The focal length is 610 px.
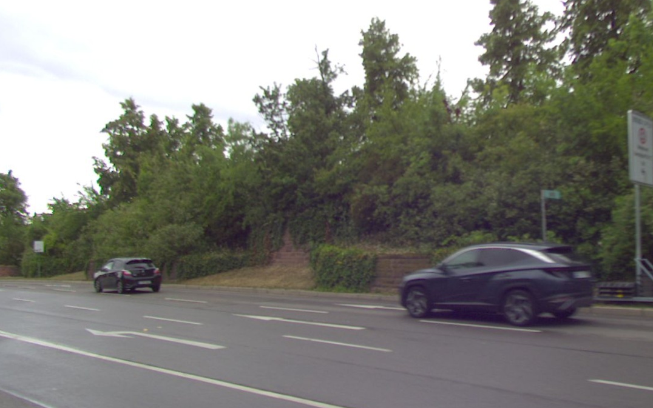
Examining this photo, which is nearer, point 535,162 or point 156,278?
point 535,162

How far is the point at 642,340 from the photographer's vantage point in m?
8.40

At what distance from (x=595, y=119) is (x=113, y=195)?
126 ft

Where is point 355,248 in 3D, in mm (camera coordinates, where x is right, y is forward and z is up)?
(1009, 20678, -1475)

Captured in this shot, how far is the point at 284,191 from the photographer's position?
27.0 m

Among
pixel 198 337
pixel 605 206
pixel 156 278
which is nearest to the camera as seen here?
pixel 198 337

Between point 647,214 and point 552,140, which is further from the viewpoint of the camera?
point 552,140

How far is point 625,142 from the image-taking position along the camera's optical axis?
15.8m

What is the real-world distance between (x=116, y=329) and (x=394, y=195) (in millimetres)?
11096

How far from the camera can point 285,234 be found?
27646 millimetres

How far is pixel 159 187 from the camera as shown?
36.4 meters

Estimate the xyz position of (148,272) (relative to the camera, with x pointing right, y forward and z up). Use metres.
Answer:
(-6.99, 24.89, -2.69)

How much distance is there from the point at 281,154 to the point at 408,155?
8448 mm

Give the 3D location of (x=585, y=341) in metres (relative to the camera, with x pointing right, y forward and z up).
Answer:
(3.89, 8.61, -2.00)

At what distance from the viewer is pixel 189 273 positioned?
30042 mm

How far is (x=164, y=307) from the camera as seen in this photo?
55.8 ft

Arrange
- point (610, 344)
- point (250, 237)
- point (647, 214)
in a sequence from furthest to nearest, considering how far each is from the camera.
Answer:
1. point (250, 237)
2. point (647, 214)
3. point (610, 344)

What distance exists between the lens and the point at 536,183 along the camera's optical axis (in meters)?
16.6

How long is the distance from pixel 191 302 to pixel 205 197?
1313 cm

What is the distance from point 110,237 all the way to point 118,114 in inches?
602

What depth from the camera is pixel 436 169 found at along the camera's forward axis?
2005 cm

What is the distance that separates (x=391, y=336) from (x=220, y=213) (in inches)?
878

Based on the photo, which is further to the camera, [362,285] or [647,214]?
[362,285]
